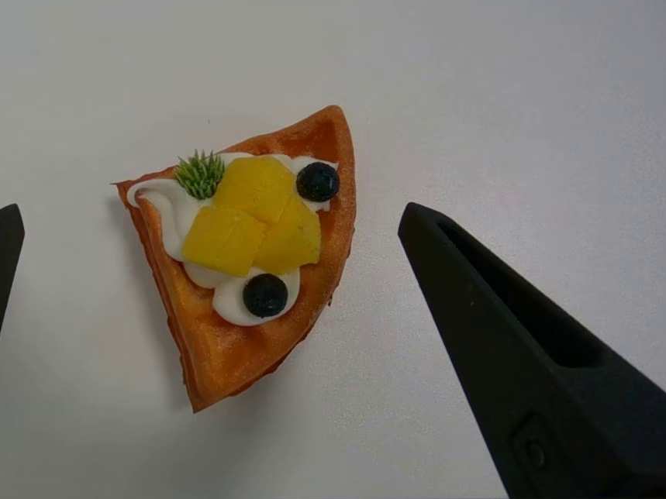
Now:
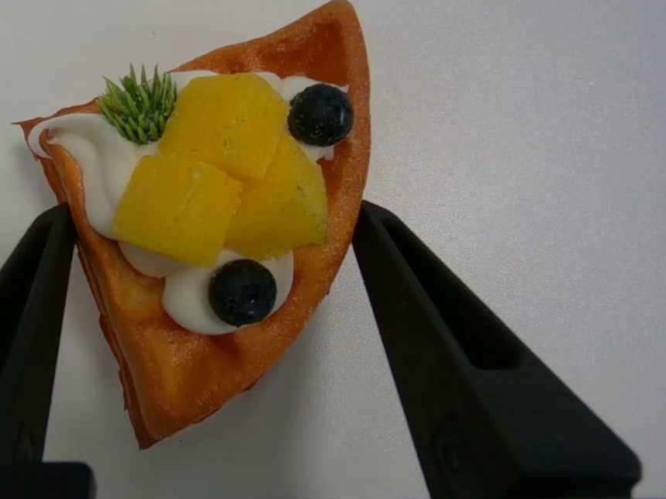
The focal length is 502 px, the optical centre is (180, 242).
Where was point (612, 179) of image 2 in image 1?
[559, 228]
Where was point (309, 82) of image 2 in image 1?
[311, 160]
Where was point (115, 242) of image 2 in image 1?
[181, 263]
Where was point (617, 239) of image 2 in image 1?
[565, 274]
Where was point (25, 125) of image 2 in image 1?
[120, 185]
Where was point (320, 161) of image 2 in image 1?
[318, 211]
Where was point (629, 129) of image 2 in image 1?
[570, 190]
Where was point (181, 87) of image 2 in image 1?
[227, 163]
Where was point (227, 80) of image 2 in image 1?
[256, 160]
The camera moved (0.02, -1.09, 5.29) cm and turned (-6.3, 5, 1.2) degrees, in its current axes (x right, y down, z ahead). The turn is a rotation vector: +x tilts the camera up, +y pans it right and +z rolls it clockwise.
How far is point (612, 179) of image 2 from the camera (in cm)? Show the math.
In image 1: (559, 228)
Lens distortion: small
With the camera's turn undone = (559, 228) rotated by (6.3, -5, -1.2) degrees = (497, 168)
Disparity in x = 497 - 612 = -115 px
Pixels from centre = 497 - 180 = 317 px
Depth = (focal length * move right - pixels from centre * move ahead) / disparity = (502 * 0.02 - 317 * 5.29) / (-115) = (10.04 - 1676.93) / (-115) = -1666.89 / (-115) = 14.5 cm
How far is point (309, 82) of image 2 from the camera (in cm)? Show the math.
In image 1: (311, 160)
Lens distortion: small
With the camera's turn undone = (311, 160) rotated by (6.3, -5, -1.2) degrees = (265, 102)
Disparity in x = 265 - 309 = -44 px
Pixels from centre = 265 - 180 = 85 px
Depth = (focal length * move right - pixels from centre * move ahead) / disparity = (502 * 0.02 - 85 * 5.29) / (-44) = (10.04 - 449.65) / (-44) = -439.61 / (-44) = 10.0 cm
